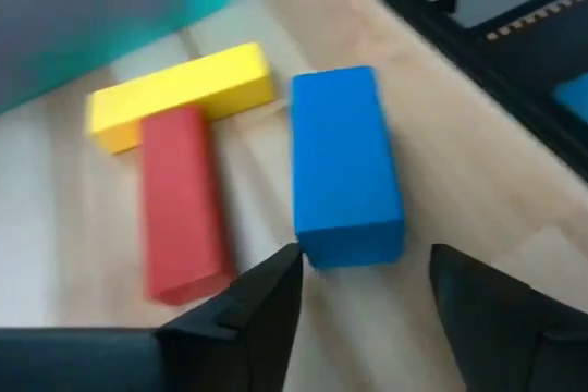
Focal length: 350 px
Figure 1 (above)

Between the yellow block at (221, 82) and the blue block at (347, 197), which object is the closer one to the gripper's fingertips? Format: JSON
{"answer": "blue block"}
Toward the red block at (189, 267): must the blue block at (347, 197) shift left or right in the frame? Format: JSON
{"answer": "left"}
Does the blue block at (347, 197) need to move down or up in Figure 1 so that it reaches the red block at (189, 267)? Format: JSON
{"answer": "down"}
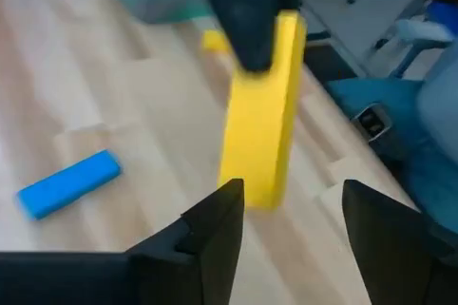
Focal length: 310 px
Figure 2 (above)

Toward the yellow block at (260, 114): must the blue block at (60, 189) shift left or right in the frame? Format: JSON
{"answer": "right"}
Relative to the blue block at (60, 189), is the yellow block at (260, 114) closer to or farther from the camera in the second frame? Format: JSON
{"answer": "closer"}
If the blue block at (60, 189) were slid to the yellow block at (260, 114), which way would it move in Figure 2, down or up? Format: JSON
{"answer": "up"}
